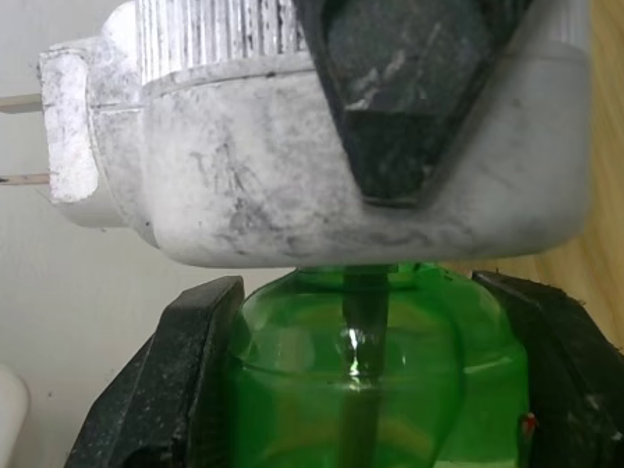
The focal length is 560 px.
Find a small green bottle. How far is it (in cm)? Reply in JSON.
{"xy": [379, 376], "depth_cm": 6.5}
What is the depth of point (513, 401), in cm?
6.9
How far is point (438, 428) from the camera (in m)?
0.07
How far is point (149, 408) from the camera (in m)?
0.06
